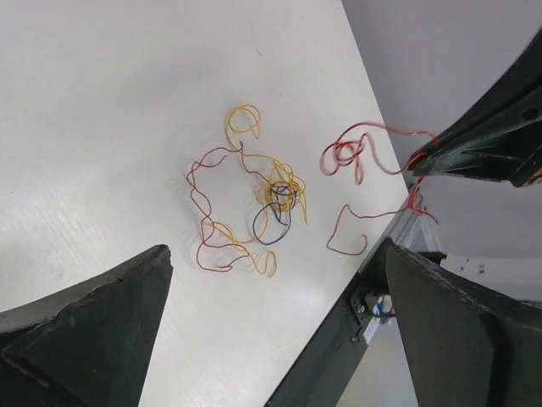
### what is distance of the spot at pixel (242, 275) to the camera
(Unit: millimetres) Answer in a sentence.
From the viewpoint of this photo, the spot at pixel (242, 275) is 495 mm away.

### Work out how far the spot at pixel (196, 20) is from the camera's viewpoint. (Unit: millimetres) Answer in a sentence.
From the lens, the spot at pixel (196, 20) is about 477 mm away.

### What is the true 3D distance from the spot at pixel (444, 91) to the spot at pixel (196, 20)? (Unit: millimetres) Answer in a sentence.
The vector from the spot at pixel (444, 91) to the spot at pixel (196, 20) has a length of 533 mm.

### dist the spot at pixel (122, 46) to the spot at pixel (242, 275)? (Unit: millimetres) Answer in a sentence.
The Euclidean distance from the spot at pixel (122, 46) to the spot at pixel (242, 275) measures 312 mm.

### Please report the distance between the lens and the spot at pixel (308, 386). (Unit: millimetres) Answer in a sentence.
In camera coordinates, the spot at pixel (308, 386) has a depth of 566 mm.

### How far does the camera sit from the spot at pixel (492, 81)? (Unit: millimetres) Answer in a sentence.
By my estimate, the spot at pixel (492, 81) is 679 mm from the camera.

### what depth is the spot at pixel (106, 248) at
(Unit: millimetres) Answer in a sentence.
The spot at pixel (106, 248) appears at a camera distance of 375 mm.

